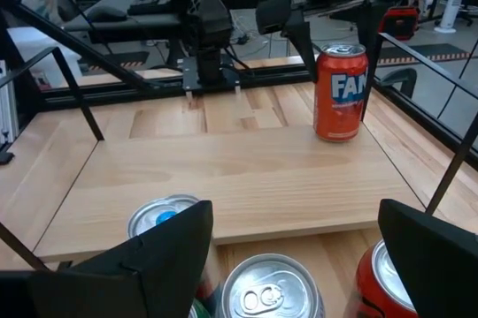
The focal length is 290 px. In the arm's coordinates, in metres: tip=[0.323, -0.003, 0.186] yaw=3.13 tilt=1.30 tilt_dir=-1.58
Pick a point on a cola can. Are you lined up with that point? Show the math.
Cola can: at (161, 208)
Going straight down, the gripper lands at: (292, 308)
Offset right in the image: about -0.087 m
Offset up in the image: about 0.059 m
Image right, in the arm's axes = (cos(yaw), sin(yaw)) = (cos(3.13), sin(3.13)) = (-1.000, 0.012)
Image up, in the arm's axes = (-sin(yaw), cos(yaw)) = (-0.012, -1.000)
Move = offset right * image right + offset up * image up = -0.087 * (-1.000, 0.012) + 0.059 * (-0.012, -1.000) = (0.086, -0.060) m
Goal = tip + move = (0.323, -0.003) + (0.086, -0.060) = (0.409, -0.063) m
Distance to move = sqrt(0.086^2 + (-0.060)^2) = 0.105 m
Lined up (within 0.02 m)? 0.105 >= 0.02, so no
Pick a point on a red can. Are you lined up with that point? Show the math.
Red can: at (379, 300)
Going straight down, the gripper lands at: (292, 308)
Offset right in the image: about 0.050 m
Offset up in the image: about 0.007 m
Image right, in the arm's axes = (cos(yaw), sin(yaw)) = (cos(3.13), sin(3.13)) = (-1.000, 0.012)
Image up, in the arm's axes = (-sin(yaw), cos(yaw)) = (-0.012, -1.000)
Move = offset right * image right + offset up * image up = 0.050 * (-1.000, 0.012) + 0.007 * (-0.012, -1.000) = (-0.050, -0.006) m
Goal = tip + move = (0.323, -0.003) + (-0.050, -0.006) = (0.273, -0.009) m
Distance to move = sqrt((-0.050)^2 + (-0.006)^2) = 0.050 m
Lined up (within 0.02 m)? 0.050 >= 0.02, so no
